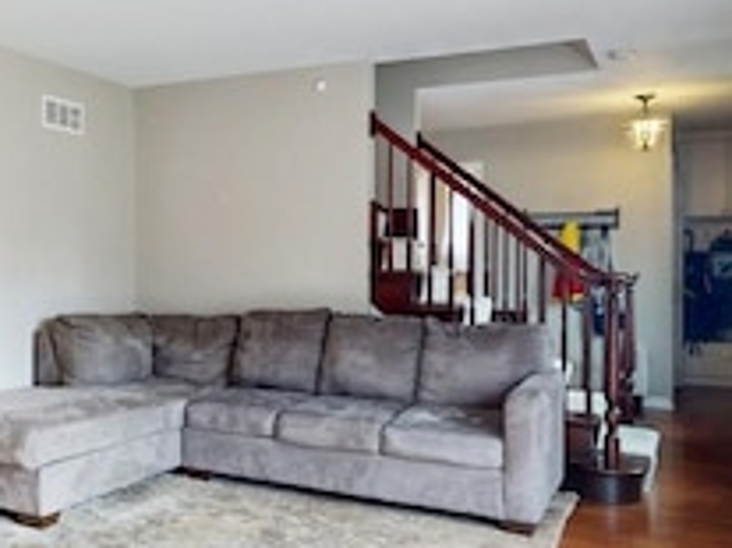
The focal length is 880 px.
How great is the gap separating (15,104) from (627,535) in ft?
13.3

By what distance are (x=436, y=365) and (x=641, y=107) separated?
12.3 ft

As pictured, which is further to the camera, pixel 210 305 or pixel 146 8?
pixel 210 305

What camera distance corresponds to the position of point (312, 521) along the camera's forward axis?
4383 mm

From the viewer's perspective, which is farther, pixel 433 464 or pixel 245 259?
pixel 245 259

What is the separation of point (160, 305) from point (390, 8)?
286cm

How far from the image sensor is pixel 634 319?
304 inches

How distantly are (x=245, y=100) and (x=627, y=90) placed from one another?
9.69ft

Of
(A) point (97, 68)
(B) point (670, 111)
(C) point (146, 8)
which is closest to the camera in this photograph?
(C) point (146, 8)

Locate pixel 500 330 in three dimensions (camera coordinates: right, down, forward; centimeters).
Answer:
(69, 32, 533)

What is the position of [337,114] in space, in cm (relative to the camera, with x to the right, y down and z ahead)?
(-24, -104, 585)

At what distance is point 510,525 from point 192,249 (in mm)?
2951

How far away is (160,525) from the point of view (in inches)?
163

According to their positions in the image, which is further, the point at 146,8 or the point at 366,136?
the point at 366,136

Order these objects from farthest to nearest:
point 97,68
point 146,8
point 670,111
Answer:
point 670,111
point 97,68
point 146,8

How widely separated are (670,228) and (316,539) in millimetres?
5426

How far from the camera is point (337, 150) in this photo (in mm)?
5864

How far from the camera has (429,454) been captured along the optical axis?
4.57 metres

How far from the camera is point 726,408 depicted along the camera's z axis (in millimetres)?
8525

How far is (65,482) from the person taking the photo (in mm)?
4105

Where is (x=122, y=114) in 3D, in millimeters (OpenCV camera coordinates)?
(-1816, -1173, 6233)

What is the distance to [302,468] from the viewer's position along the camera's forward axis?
4.78 meters

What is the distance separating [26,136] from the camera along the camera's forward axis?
5.22 m
